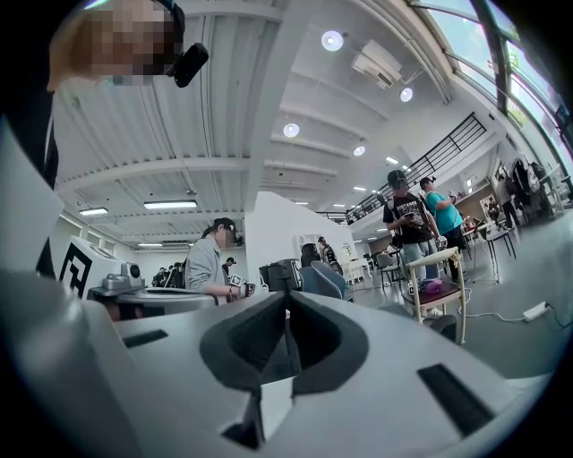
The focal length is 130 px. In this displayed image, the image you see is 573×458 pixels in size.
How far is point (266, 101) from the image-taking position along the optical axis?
3.499 ft

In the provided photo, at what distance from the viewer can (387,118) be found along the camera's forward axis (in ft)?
13.103

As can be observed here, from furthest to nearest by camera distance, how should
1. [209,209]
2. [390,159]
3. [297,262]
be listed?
[390,159] → [209,209] → [297,262]

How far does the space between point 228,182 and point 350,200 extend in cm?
692.2

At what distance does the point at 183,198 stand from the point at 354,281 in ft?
17.427

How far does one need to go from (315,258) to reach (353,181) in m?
6.518

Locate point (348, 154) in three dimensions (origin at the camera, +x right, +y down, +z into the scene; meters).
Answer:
(3.188, -3.644, 5.979)

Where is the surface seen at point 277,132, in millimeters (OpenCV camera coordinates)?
(-330, -3680, 4678)

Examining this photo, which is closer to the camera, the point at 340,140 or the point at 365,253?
the point at 340,140

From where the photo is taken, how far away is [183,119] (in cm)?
113.0

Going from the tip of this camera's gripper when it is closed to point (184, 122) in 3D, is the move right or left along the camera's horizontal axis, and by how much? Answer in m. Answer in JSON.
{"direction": "left", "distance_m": 1.229}

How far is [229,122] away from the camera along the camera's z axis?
4.511 feet

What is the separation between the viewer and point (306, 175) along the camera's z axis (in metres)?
7.261

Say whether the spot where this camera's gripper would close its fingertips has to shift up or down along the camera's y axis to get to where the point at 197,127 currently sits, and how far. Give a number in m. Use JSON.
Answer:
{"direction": "up", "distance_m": 1.307}

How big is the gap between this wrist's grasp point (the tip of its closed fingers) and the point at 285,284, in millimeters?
1856

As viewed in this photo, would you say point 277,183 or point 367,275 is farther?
point 277,183

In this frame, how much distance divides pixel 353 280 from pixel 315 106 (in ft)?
19.876

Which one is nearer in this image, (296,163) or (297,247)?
(297,247)

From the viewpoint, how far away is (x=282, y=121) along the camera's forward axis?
4.214 m

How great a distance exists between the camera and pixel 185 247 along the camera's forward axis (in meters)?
4.110

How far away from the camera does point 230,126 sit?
1427 millimetres

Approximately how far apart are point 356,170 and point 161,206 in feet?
25.861

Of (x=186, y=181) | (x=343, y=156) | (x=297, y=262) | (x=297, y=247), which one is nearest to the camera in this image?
(x=186, y=181)

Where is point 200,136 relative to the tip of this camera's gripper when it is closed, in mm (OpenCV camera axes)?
(-1121, -1257, 1324)

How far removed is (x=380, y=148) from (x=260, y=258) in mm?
6673

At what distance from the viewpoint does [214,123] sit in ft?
4.359

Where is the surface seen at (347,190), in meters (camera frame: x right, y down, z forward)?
(3.490, -2.038, 7.036)
